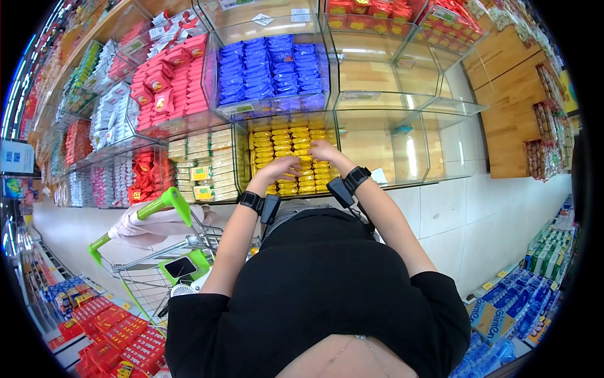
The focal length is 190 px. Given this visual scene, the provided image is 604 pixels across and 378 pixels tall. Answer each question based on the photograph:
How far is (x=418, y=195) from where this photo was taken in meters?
1.216

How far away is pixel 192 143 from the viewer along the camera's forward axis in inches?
23.21

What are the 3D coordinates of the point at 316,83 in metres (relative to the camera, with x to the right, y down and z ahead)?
(0.069, -0.275, 0.501)

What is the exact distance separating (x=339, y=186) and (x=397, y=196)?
1195 millimetres

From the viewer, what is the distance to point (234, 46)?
1.472 feet

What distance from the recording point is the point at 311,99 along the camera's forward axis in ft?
1.654

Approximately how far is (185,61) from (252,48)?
202 mm

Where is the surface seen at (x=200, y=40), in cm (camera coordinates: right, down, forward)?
(-24.4, -36.8, 36.8)

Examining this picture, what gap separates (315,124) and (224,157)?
0.353 metres

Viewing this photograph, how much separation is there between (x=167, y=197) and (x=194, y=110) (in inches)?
9.30

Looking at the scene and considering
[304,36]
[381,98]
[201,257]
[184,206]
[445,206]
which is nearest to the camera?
[184,206]

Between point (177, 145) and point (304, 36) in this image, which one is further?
point (177, 145)

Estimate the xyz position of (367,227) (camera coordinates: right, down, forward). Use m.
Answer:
(0.164, 0.105, 0.392)

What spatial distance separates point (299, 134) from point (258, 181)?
0.285 metres

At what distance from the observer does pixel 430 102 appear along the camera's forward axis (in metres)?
0.431

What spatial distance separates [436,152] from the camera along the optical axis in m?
0.716

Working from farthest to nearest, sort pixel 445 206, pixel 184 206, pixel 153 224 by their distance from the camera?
pixel 445 206, pixel 153 224, pixel 184 206

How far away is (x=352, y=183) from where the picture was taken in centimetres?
40.7

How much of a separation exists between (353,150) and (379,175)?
5.70 inches

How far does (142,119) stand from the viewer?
1.451 feet

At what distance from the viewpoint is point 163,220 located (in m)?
0.447

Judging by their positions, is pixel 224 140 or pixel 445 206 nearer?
pixel 224 140

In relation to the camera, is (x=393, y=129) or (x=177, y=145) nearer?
(x=177, y=145)
